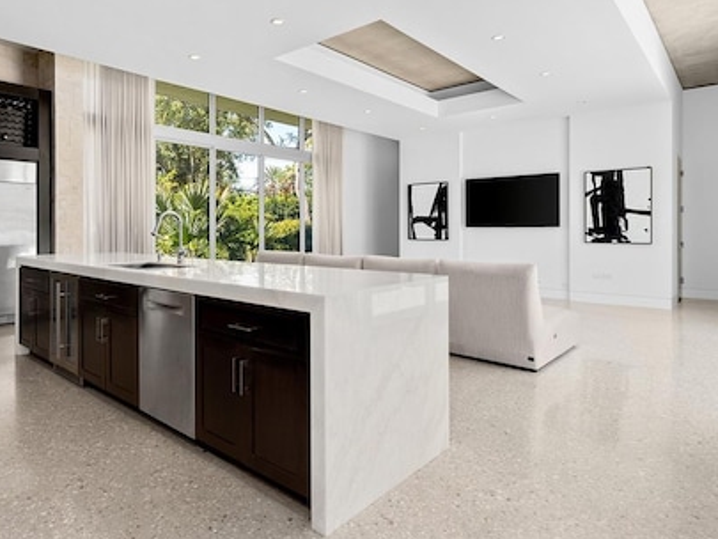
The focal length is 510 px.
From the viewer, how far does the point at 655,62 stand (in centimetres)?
572

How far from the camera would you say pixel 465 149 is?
355 inches

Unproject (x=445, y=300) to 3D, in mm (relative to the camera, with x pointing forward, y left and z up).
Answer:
(2546, -399, -142)

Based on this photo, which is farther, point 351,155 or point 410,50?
point 351,155

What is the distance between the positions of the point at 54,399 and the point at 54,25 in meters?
2.96

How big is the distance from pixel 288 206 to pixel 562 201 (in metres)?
4.25

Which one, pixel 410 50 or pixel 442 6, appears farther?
pixel 410 50

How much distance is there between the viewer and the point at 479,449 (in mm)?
2612

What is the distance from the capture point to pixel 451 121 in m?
8.23

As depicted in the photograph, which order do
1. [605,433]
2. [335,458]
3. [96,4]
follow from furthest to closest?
[96,4]
[605,433]
[335,458]

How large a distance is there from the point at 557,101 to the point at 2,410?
23.2 ft

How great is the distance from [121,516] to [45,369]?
2269 mm

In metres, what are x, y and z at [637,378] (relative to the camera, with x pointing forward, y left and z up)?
(3.92, -1.90, -0.75)

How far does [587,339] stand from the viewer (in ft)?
17.2

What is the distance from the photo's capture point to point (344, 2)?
3749 millimetres

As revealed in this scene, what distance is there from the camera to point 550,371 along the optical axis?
13.2 ft

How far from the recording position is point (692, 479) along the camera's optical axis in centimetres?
242

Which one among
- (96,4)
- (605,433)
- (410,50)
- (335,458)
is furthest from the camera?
(410,50)

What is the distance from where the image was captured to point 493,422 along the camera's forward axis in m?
2.96

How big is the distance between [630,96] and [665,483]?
19.5 ft

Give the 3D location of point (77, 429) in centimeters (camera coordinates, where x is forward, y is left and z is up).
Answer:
(256, 148, -84)

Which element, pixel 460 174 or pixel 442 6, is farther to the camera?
pixel 460 174

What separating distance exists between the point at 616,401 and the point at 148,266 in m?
3.02
